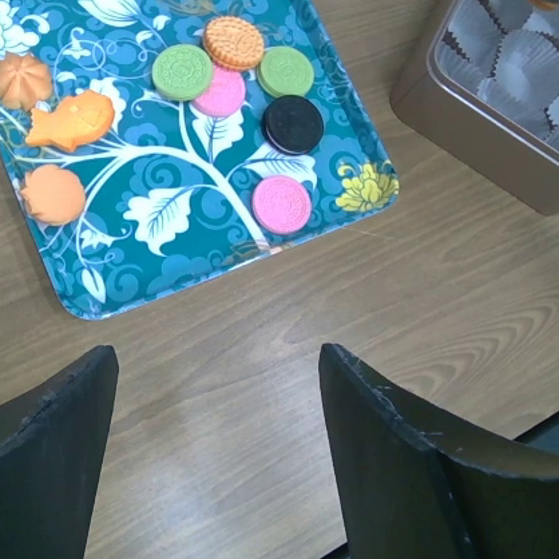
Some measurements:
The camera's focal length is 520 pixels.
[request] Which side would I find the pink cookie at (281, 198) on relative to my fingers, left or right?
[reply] right
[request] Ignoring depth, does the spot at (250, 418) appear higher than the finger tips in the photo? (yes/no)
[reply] No
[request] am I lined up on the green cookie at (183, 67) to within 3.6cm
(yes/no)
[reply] No
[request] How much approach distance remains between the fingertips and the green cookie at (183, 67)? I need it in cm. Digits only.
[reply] 28.5
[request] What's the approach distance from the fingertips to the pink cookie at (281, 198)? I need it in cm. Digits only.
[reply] 21.4
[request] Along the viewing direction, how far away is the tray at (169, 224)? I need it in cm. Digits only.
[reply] 36.1
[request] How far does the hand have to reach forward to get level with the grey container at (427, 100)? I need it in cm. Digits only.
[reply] 29.2
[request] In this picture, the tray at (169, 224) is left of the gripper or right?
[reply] left
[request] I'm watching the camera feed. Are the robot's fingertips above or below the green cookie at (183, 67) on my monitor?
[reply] Below
